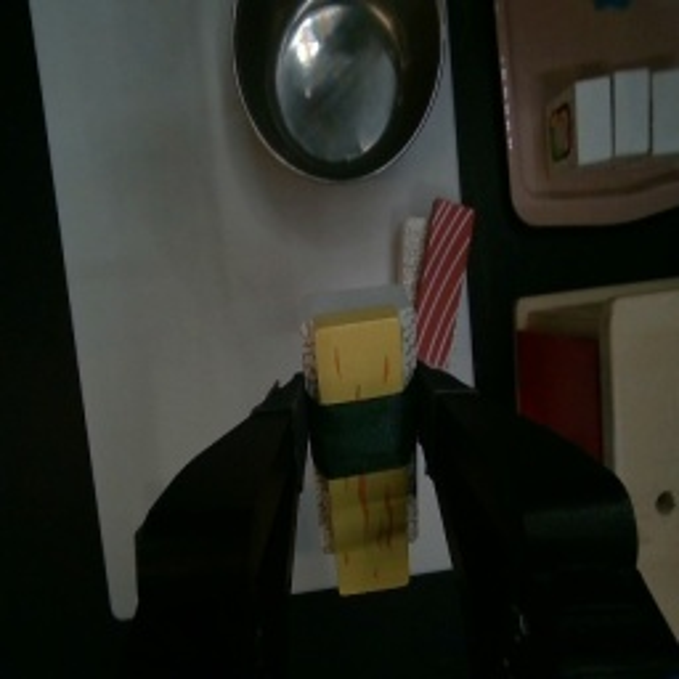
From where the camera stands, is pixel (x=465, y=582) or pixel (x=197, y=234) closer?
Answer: pixel (x=465, y=582)
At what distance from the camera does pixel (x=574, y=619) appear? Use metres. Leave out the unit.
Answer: 0.066
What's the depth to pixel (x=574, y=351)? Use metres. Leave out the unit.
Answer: 0.212
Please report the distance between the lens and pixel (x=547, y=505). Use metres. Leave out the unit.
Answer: 0.072
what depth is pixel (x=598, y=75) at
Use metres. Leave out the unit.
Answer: 0.274
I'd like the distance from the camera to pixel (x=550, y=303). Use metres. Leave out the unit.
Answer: 0.280
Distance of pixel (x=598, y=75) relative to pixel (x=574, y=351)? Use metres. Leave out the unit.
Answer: 0.159
